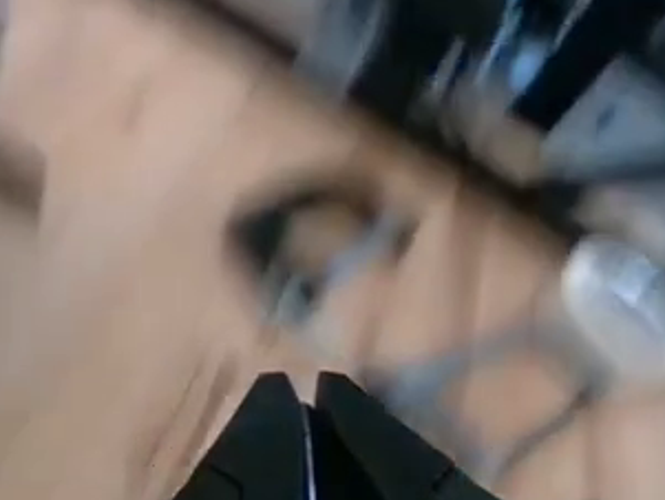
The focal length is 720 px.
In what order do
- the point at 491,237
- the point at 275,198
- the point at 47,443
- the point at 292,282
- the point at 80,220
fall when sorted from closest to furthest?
the point at 47,443 → the point at 80,220 → the point at 292,282 → the point at 275,198 → the point at 491,237

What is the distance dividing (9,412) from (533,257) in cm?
47.3

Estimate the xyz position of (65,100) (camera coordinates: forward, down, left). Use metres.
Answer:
(0.461, -0.099, 0.177)

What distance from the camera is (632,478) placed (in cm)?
48.7

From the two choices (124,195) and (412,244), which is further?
(412,244)

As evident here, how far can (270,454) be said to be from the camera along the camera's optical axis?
75 millimetres

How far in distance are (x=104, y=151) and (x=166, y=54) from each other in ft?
0.518

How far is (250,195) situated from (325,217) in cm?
5.9

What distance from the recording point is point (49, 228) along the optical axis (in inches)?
14.73

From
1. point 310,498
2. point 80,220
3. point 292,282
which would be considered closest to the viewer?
point 310,498

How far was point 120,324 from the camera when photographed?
354 millimetres

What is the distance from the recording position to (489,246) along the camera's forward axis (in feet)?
2.011

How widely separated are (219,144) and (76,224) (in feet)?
0.509

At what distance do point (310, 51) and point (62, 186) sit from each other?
12.64 inches

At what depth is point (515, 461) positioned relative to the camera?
438mm

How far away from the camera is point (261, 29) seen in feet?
2.142

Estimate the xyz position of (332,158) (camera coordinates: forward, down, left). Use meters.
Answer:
(0.584, -0.073, 0.002)

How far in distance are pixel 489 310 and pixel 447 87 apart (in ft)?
0.719

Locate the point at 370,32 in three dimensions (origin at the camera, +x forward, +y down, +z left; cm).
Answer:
(67.6, -19.9, -3.2)

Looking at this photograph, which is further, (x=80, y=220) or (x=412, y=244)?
(x=412, y=244)

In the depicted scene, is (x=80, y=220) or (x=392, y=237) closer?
(x=80, y=220)

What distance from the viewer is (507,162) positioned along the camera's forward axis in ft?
2.261

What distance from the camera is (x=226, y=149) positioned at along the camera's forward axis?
0.517 m
